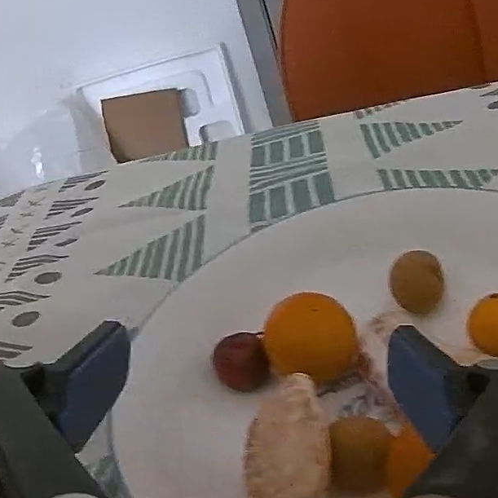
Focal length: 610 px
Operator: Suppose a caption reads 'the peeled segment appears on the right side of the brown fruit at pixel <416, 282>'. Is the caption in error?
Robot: Yes
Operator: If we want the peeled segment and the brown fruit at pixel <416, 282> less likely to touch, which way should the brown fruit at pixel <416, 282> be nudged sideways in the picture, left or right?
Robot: Right
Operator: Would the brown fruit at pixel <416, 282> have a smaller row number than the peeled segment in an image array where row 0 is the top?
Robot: Yes
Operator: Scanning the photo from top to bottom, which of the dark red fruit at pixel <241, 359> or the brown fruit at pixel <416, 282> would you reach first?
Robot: The brown fruit
